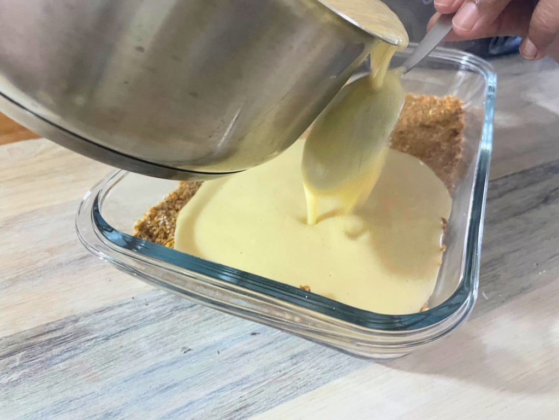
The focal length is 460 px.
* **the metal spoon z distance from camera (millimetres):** 248
